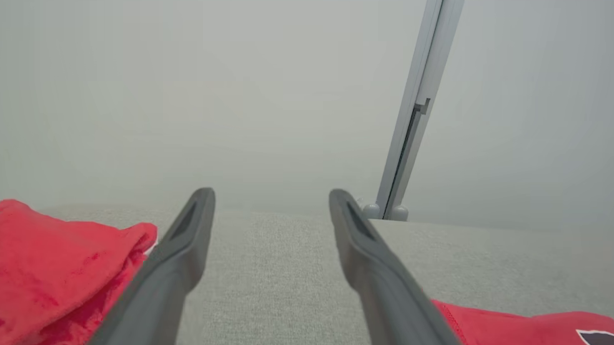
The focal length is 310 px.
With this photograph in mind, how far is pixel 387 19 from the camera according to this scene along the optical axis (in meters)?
0.602

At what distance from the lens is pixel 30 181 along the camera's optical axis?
681mm

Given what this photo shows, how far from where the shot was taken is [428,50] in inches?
25.07

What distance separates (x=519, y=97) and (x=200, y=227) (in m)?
0.785

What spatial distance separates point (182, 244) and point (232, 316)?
0.205 metres

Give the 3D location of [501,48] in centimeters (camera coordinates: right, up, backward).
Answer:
(38.9, 24.9, -63.7)

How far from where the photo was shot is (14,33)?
1.809 feet

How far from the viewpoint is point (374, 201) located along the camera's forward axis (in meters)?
0.764

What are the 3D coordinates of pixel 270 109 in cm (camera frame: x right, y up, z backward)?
(-7.9, 13.5, -65.5)

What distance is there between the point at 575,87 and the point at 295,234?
703 millimetres

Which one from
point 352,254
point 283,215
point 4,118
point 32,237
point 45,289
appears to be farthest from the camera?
point 4,118

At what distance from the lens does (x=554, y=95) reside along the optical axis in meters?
0.682

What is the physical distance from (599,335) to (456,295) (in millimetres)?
108

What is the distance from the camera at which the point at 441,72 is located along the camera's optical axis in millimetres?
650

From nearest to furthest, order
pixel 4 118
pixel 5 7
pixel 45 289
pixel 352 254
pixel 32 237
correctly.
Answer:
pixel 352 254 → pixel 45 289 → pixel 32 237 → pixel 5 7 → pixel 4 118

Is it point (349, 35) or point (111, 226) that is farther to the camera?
point (349, 35)

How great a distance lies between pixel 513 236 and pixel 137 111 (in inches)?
28.55

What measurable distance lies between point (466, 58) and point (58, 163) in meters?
0.931

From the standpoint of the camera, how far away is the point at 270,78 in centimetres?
62.9

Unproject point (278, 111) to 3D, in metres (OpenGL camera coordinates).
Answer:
(-0.060, 0.130, -0.658)

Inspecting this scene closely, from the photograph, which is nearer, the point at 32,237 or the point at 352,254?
the point at 352,254

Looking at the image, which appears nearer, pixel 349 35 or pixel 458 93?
pixel 349 35

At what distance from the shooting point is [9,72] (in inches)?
22.77
